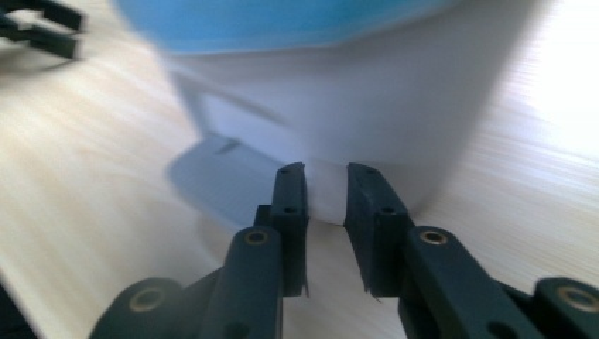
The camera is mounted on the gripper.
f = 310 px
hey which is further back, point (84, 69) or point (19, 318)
Point (84, 69), it's more distant.

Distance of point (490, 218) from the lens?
It's about 15.5 cm away.

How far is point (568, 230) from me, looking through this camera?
About 14.6 cm.

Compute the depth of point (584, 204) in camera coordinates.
I'd say 15.5 cm.

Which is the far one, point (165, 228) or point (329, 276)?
point (165, 228)

